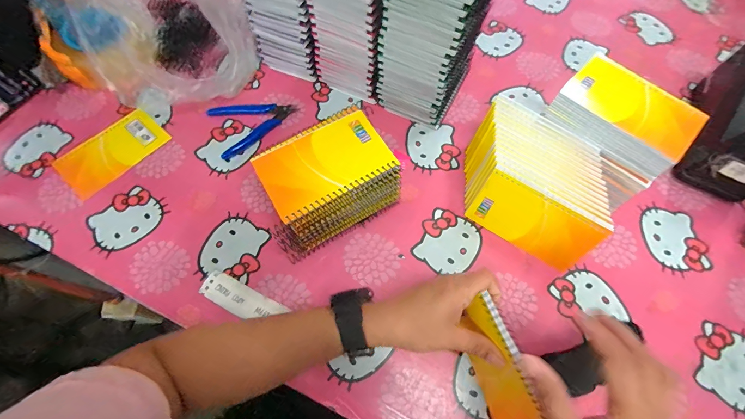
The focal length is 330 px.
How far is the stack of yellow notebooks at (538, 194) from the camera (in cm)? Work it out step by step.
Endpoints: (468, 146), (613, 229)
Physical span ~ 20.1 cm
Apparent span = sqrt((613 - 468)**2 + (229 - 146)**2) = 167 px
Depth = focal length * physical span / apparent span = 330 * 20.1 / 167 = 39.7 cm
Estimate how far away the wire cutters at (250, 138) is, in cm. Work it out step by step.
Endpoints: (221, 158), (296, 106)
Physical span ~ 12.8 cm
Apparent span = sqrt((296 - 221)**2 + (158 - 106)**2) = 91 px
Depth = focal length * physical span / apparent span = 330 * 12.8 / 91 = 46.4 cm
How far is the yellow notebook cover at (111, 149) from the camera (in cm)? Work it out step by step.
Endpoints: (66, 183), (155, 121)
Physical span ~ 14.7 cm
Apparent span = sqrt((155 - 66)**2 + (183 - 121)**2) = 108 px
Depth = focal length * physical span / apparent span = 330 * 14.7 / 108 = 44.9 cm
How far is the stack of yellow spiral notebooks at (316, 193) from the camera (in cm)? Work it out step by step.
Endpoints: (277, 232), (400, 163)
Physical span ~ 16.2 cm
Apparent span = sqrt((400 - 277)**2 + (232 - 163)**2) = 141 px
Depth = focal length * physical span / apparent span = 330 * 16.2 / 141 = 37.9 cm
